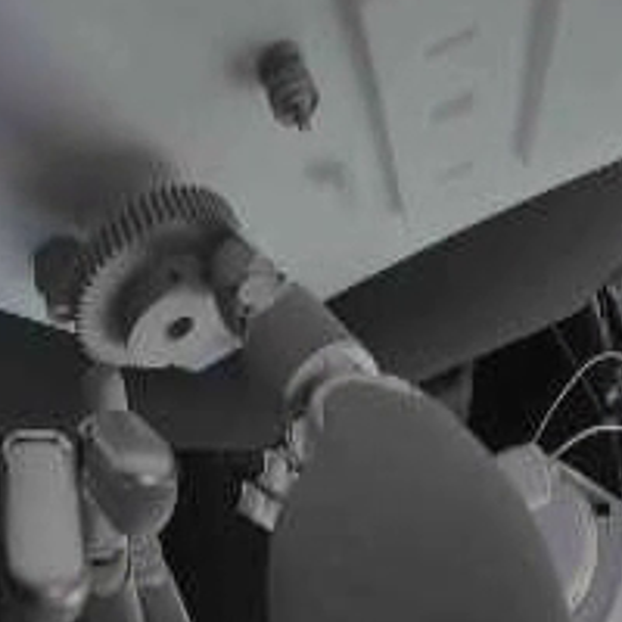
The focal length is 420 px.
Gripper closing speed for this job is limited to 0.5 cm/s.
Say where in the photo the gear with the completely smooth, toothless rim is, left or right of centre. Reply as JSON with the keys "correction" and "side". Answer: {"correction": "The gear's rim is not smooth; it has teeth.", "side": "left"}
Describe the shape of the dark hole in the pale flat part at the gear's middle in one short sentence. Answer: The hole looks round, or slightly oval from this angle.
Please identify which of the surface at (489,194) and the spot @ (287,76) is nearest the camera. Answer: The spot @ (287,76).
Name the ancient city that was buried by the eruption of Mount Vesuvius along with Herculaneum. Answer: Pompeii
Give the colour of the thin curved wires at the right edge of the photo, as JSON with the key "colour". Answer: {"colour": "white"}
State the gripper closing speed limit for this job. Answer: 0.5 cm/s
